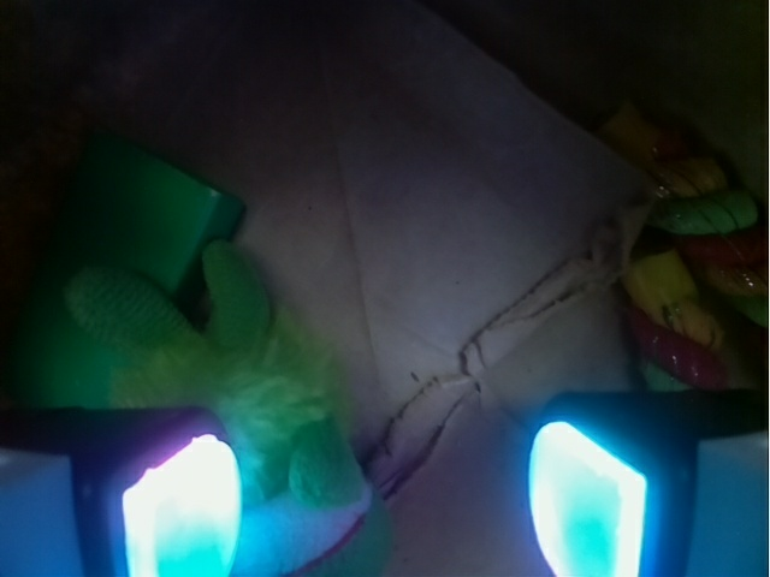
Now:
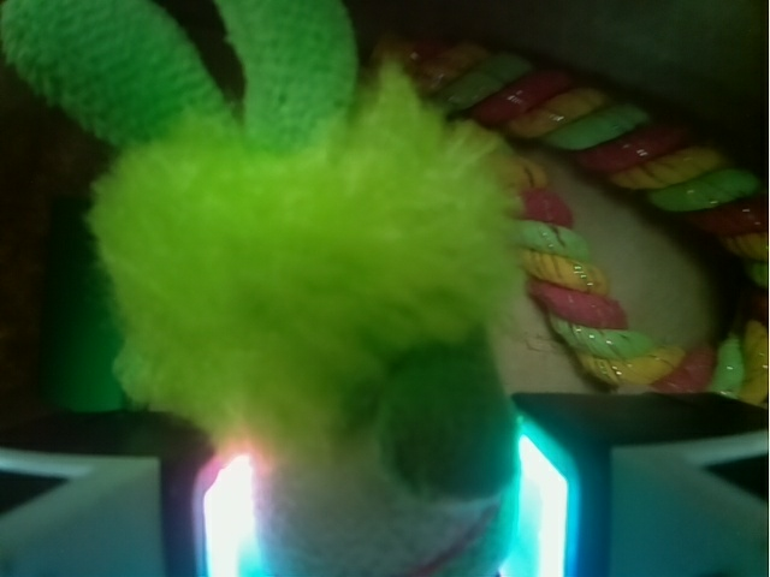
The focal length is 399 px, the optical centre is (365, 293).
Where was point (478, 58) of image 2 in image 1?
[721, 186]
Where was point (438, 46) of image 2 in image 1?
[684, 149]
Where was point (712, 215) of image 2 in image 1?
out of view
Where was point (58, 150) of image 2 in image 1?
[133, 59]
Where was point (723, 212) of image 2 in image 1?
out of view
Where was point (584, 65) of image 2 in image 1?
out of view
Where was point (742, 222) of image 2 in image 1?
out of view
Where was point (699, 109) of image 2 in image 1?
out of view
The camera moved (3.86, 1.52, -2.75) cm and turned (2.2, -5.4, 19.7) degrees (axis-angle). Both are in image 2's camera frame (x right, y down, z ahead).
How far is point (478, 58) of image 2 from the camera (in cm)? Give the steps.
Match in image 1: (721, 186)
Lens distortion: too large to triangulate
Depth by eye ≈ 9.4 cm
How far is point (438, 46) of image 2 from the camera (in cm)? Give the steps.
Match in image 1: (684, 149)
Lens distortion: too large to triangulate
Depth by eye ≈ 9.6 cm
